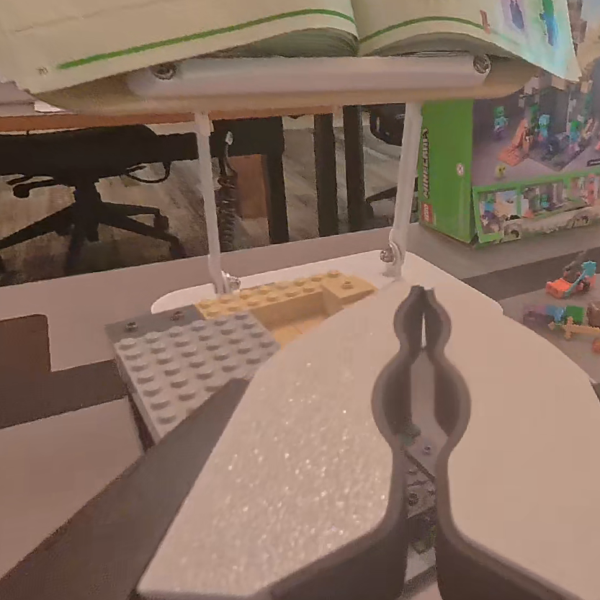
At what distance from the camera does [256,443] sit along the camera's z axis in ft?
0.28

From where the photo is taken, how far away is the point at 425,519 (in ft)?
0.79

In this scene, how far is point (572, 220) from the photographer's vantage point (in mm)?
566

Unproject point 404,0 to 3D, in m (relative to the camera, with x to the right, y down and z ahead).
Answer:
(0.062, -0.168, 0.330)

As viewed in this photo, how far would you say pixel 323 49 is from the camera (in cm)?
33.6

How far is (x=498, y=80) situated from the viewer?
387 mm

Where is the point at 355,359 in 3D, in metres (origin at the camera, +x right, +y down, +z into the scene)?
(0.010, 0.010, 0.100)

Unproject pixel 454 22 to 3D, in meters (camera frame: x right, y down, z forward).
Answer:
(0.090, -0.158, 0.327)

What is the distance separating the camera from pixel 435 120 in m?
0.54

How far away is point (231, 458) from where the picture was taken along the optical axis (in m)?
0.08

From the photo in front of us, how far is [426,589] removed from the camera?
0.22 m

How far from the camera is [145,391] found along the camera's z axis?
190 millimetres
